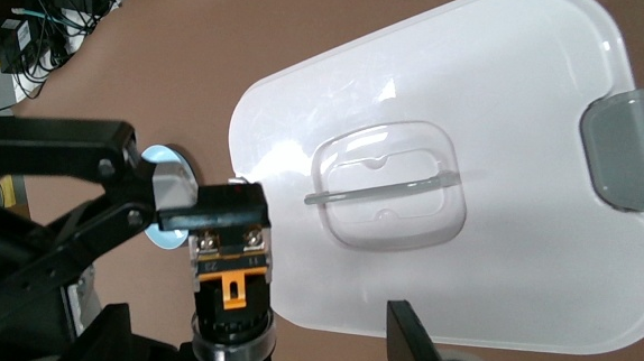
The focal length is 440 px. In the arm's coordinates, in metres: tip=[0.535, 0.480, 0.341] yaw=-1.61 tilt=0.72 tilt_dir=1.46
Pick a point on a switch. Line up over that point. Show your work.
Switch: pixel (228, 284)
Going straight down, the gripper lands at: (260, 309)
Gap right in the image ≈ -0.007 m
Gap up in the image ≈ 0.011 m
Image right, in the arm's axes = (cos(yaw), sin(yaw)) = (cos(-1.61), sin(-1.61)) = (-0.039, -0.999)
Image up, in the arm's axes = (-sin(yaw), cos(yaw)) = (0.999, -0.039)
Move = gap right · image right + gap up · image up = -0.007 · (-0.039, -0.999) + 0.011 · (0.999, -0.039) = (0.011, 0.007) m
New position = tip + move = (0.535, 0.480) + (0.011, 0.007) = (0.546, 0.487) m
Length of the move = √(0.011² + 0.007²) = 0.013 m
Lined up already (within 0.02 m)? 0.013 < 0.02, so yes
